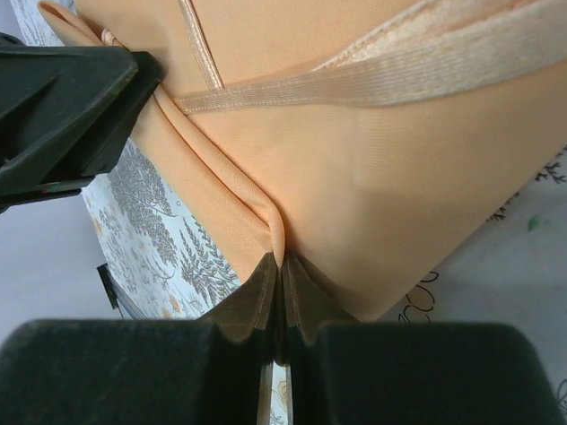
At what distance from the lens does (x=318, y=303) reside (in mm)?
91

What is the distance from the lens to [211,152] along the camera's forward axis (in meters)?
0.16

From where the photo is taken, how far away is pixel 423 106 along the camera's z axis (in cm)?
8.1

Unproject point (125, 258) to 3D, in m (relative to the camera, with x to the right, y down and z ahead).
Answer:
(-0.197, 0.058, 0.437)

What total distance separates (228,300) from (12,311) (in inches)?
24.59

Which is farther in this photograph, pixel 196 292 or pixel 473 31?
pixel 196 292

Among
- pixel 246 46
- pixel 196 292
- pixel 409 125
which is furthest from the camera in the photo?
pixel 196 292

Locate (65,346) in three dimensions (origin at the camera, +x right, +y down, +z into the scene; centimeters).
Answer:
(-2.0, 1.2, 3.2)

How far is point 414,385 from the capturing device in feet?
0.10

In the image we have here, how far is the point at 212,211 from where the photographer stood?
17.1 cm

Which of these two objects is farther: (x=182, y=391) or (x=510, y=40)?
(x=510, y=40)

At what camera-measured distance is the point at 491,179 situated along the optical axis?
0.257 feet

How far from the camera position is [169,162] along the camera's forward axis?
0.19 meters

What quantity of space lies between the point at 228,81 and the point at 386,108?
7.4 cm

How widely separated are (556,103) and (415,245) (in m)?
0.05

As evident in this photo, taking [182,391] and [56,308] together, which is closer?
[182,391]

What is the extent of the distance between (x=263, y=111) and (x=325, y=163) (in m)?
0.03

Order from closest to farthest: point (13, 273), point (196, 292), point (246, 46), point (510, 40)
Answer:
point (510, 40) → point (246, 46) → point (196, 292) → point (13, 273)

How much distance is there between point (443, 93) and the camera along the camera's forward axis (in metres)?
0.08

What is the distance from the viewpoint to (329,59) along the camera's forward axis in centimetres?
10.0

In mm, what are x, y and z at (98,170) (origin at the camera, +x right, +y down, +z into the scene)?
(-106, -24, 201)

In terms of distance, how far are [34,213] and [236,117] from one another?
52.5 centimetres

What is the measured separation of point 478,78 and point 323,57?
45 mm
